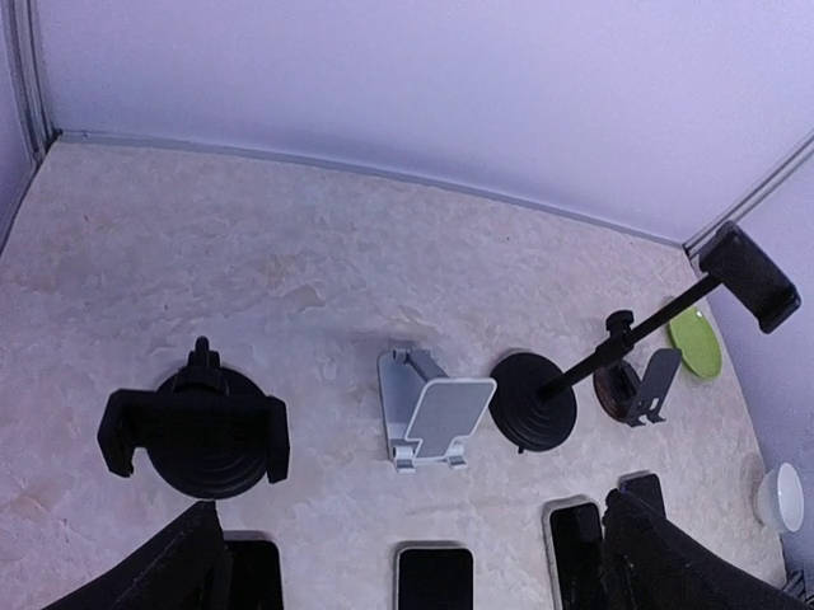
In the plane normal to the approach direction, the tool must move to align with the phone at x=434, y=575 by 2.1 centimeters to the right and 26.5 centimeters down.
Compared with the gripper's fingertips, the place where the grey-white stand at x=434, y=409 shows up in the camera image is higher.
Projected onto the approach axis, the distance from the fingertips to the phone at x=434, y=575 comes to 13.7 centimeters.
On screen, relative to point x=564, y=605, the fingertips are higher.
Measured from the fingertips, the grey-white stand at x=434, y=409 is 25.3 centimeters away.
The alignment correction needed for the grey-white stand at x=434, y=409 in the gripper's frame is 2.0 centimeters to the right and 13.8 centimeters down.
